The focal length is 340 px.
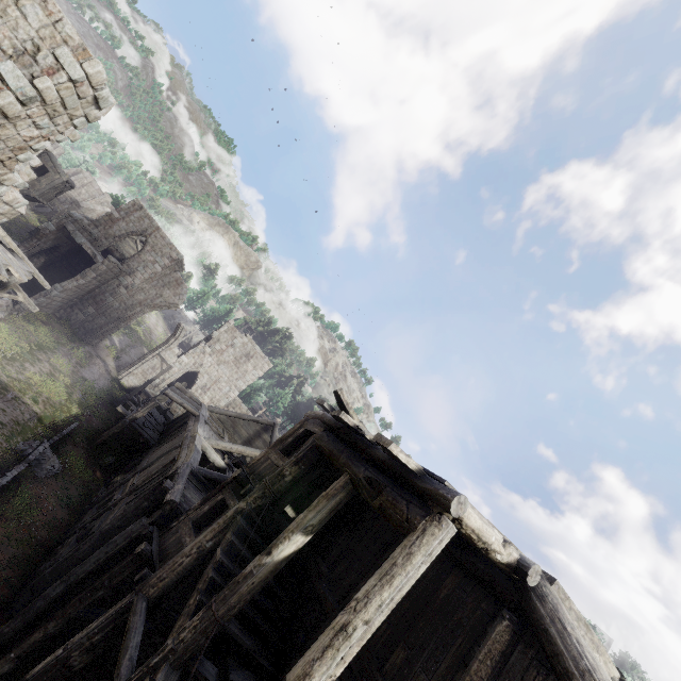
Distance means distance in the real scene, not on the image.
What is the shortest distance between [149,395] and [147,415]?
18.8 feet

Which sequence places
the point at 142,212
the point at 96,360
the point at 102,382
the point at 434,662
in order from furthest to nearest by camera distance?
the point at 142,212
the point at 96,360
the point at 102,382
the point at 434,662

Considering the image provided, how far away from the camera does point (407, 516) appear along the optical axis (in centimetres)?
500

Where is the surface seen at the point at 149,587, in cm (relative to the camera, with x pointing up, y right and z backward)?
(-524, -405, -721)

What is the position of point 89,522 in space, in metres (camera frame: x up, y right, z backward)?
(-6.88, -9.44, -12.83)

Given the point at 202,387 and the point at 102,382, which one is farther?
the point at 202,387

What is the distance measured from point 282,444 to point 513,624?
6.99m

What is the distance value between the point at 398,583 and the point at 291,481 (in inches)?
176

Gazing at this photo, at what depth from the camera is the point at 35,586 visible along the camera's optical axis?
10.2m

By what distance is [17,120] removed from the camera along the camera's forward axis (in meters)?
8.24

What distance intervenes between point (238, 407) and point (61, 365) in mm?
15501

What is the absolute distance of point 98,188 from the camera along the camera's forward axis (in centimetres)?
6212

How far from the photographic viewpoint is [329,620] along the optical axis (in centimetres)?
665

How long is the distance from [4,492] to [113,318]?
19.4 meters

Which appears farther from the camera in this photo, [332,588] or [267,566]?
[332,588]

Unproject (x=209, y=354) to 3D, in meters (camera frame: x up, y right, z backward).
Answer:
(-1.36, -12.43, -32.22)

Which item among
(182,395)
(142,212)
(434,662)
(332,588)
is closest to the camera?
(434,662)

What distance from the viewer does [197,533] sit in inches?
346

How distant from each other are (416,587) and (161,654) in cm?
438

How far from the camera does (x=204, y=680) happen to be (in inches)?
216

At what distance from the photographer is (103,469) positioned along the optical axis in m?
18.9

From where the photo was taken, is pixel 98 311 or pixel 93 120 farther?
pixel 98 311

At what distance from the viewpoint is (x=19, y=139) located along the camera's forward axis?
8.86 metres
